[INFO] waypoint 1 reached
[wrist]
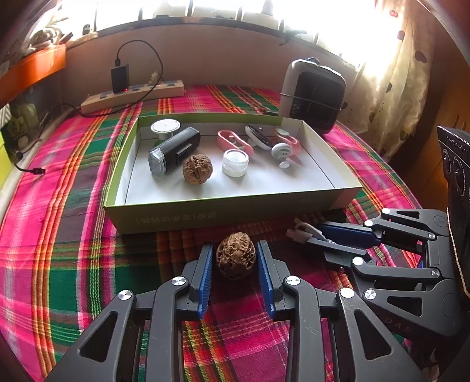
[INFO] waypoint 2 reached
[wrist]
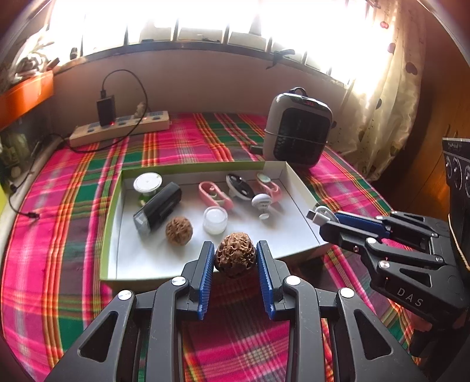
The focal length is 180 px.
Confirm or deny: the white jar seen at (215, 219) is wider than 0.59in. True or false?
True
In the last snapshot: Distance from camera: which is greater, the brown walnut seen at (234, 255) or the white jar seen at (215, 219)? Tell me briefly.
The white jar, it's more distant.
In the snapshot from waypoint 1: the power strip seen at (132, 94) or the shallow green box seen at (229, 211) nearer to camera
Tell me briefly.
The shallow green box, by the look of it.
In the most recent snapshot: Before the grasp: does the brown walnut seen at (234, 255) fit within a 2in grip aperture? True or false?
True
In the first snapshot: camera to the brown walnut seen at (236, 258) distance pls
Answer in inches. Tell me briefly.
Approximately 4in.
